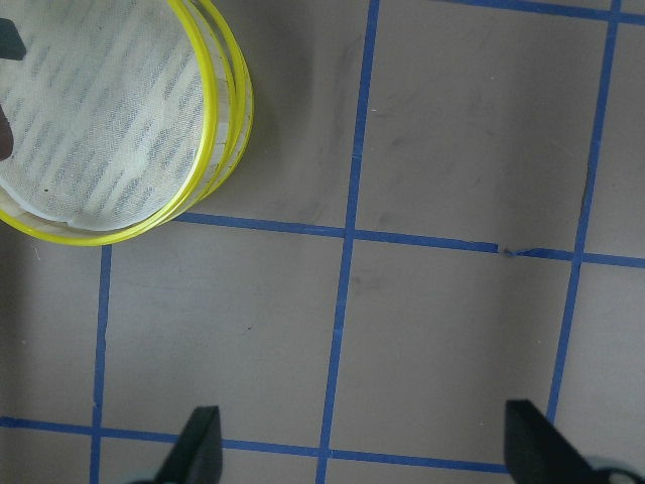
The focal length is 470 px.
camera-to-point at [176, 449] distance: 11.8 cm
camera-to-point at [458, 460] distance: 50.4 cm
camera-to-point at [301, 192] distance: 47.0 cm
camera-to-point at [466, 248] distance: 47.8 cm
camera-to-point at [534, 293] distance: 48.3 cm
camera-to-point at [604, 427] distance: 50.1 cm
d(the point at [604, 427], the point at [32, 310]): 61.9 cm
